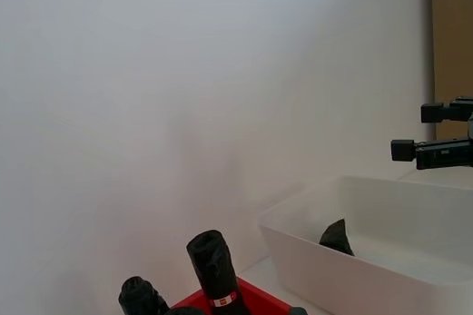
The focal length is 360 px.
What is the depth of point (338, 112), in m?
0.676
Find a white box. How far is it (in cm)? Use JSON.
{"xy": [413, 289], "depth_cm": 32.5}
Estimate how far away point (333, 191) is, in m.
0.601
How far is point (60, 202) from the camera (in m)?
0.467
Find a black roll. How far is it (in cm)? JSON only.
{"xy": [208, 249], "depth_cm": 39.2}
